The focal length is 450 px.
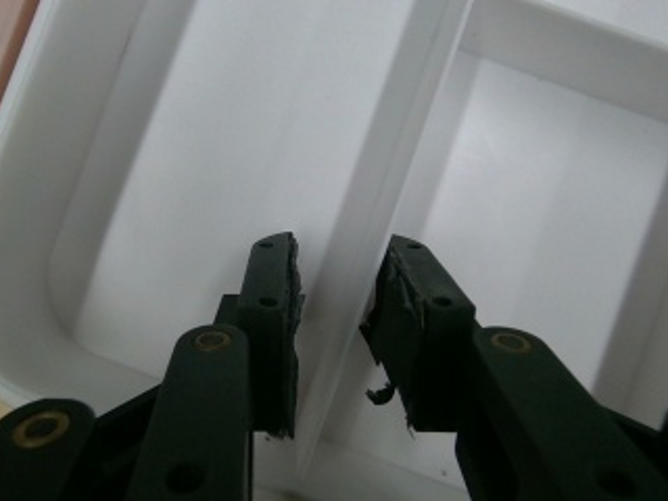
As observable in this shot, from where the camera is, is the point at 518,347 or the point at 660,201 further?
the point at 660,201

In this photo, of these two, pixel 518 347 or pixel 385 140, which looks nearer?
pixel 518 347

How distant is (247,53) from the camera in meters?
0.113

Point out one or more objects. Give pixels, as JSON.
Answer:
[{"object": "white divider", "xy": [378, 199]}]

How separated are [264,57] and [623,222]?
10.0 centimetres

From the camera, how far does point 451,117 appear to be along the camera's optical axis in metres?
0.116

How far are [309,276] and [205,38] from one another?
6.6 cm

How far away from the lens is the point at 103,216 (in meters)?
0.110

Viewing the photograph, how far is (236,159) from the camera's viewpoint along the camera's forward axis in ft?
0.371

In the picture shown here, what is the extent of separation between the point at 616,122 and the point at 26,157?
14.0 cm

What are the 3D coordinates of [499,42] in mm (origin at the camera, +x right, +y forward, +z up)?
(39, 110, 49)

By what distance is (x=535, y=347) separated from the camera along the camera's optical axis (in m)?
0.070

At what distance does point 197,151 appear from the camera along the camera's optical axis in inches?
4.42

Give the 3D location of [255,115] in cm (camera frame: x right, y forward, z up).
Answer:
(-2.0, 11.3, 3.4)

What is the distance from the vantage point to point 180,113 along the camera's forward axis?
0.367ft

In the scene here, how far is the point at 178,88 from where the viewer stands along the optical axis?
112 millimetres

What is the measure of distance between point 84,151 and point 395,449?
10.9cm
